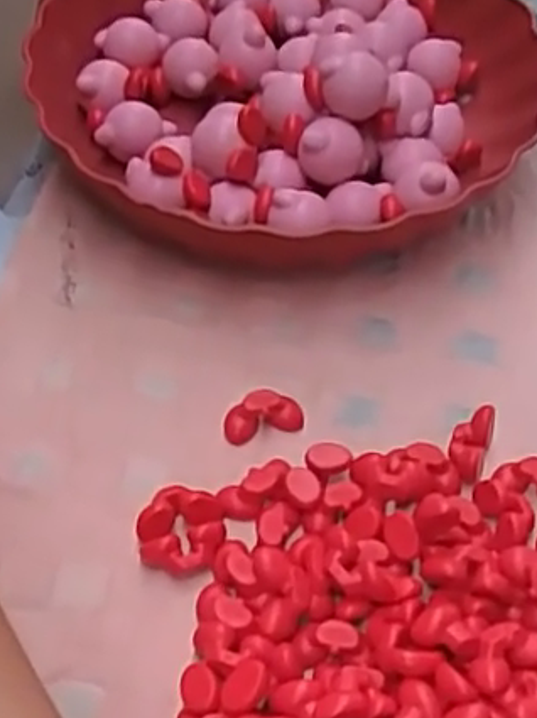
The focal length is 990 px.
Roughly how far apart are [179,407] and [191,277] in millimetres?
74

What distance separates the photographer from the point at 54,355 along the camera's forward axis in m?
0.423

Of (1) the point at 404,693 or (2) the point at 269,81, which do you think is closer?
(1) the point at 404,693

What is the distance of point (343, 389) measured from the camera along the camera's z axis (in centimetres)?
41.0

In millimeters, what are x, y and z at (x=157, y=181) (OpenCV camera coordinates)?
(-48, -77, 436)

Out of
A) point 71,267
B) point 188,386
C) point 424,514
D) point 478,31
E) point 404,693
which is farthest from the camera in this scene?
point 478,31

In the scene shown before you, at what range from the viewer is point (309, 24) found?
1.705 feet

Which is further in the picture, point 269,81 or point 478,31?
point 478,31

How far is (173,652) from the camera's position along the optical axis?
0.342 meters

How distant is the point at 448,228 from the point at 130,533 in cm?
20.6

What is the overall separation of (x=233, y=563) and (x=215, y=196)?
0.579 ft

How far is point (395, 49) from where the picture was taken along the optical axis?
0.514 meters

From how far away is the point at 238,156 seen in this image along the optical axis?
1.434 ft

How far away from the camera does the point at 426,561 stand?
34.3 centimetres

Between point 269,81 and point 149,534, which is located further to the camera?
point 269,81

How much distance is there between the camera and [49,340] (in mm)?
429

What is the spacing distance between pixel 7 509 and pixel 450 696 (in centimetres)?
17.6

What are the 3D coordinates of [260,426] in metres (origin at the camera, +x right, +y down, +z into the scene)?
(-0.003, 0.027, 0.396)

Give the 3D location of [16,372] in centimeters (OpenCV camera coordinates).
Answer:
(-10.6, 0.6, 41.7)

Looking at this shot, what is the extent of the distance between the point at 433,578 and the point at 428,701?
48 mm

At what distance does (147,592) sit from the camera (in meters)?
0.354

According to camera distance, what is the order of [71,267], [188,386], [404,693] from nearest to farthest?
[404,693]
[188,386]
[71,267]

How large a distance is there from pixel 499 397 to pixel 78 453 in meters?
0.171
